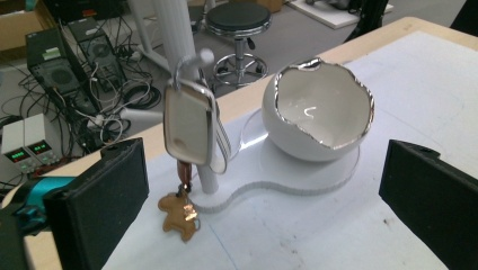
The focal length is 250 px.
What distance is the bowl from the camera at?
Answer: I'd say 34.9cm.
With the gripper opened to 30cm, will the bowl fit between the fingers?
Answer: yes
